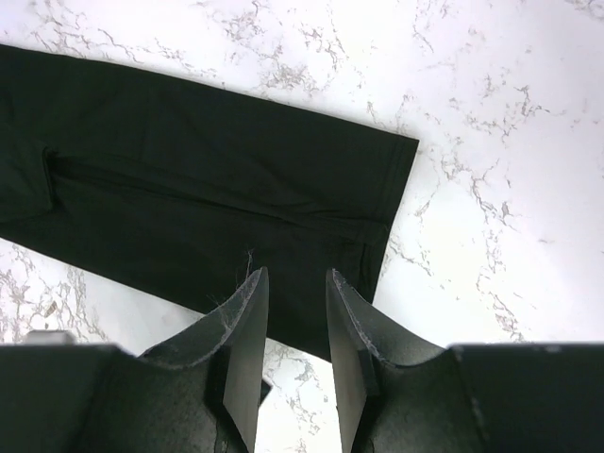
To line up with the black cloth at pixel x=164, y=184, the gripper must shift left.
The axial distance from the jaws to the black cloth is 20 centimetres.
